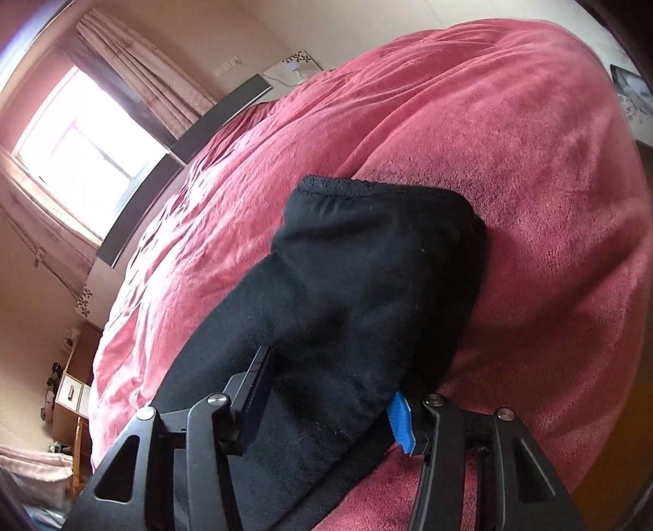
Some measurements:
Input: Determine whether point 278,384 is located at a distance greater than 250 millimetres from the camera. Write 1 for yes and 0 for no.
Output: 0
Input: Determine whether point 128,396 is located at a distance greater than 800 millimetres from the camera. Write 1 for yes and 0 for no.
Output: 0
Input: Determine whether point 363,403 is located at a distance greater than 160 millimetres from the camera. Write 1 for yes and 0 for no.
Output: 0
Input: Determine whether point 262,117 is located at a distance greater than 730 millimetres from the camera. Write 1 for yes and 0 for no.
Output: 1
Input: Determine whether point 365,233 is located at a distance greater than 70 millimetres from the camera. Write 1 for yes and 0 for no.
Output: 1
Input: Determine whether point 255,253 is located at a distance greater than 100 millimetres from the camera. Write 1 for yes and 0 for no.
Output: 1
